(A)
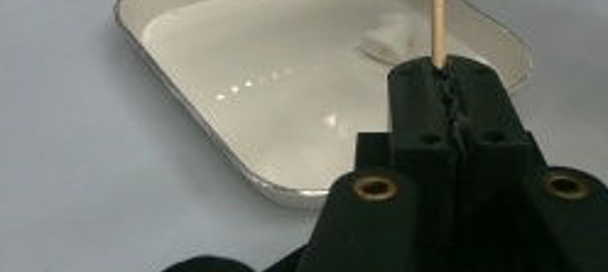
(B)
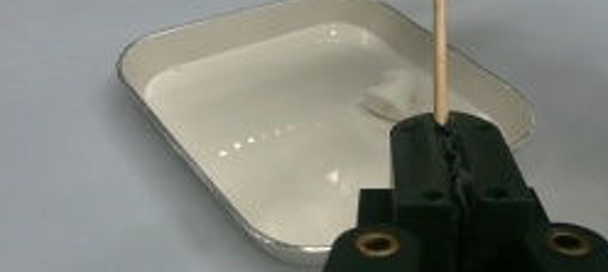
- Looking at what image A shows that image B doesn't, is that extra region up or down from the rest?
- down
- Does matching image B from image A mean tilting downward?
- no
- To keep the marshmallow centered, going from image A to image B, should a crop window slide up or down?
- down
